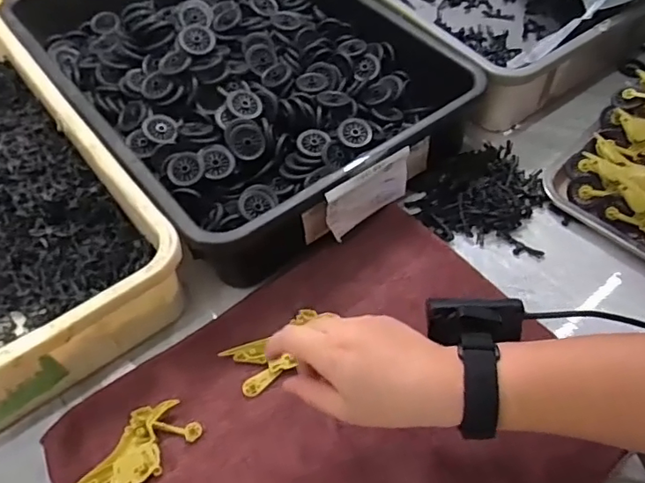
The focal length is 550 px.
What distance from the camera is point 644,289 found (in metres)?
0.527

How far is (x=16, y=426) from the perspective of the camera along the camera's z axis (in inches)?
19.41

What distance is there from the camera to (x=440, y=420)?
33.9 cm

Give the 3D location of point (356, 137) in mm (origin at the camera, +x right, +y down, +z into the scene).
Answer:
(39, -113, 596)

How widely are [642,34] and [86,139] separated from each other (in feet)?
2.356

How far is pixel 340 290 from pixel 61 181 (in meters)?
0.309

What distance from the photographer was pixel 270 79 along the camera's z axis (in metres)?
0.647

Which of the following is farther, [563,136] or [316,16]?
[316,16]

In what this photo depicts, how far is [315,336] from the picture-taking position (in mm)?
363

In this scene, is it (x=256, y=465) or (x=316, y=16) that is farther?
(x=316, y=16)

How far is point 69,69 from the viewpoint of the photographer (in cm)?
72.8

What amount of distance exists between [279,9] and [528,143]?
1.231ft

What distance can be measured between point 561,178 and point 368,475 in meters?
0.384

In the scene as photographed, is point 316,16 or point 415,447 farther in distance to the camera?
point 316,16

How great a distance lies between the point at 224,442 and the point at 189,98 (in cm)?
37.0

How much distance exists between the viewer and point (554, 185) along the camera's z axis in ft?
1.953

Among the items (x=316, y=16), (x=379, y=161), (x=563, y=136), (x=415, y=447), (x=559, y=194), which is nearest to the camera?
(x=415, y=447)

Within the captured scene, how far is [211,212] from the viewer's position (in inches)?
22.72

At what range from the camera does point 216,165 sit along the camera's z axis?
1.919ft

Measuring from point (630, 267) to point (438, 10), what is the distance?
19.60 inches

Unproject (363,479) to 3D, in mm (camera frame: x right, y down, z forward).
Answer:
(33, 189, 426)

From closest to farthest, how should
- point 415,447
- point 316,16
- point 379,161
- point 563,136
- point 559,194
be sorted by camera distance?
point 415,447 → point 379,161 → point 559,194 → point 563,136 → point 316,16

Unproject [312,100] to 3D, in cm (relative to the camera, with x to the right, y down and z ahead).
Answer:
(-0.9, -15.9, 62.8)
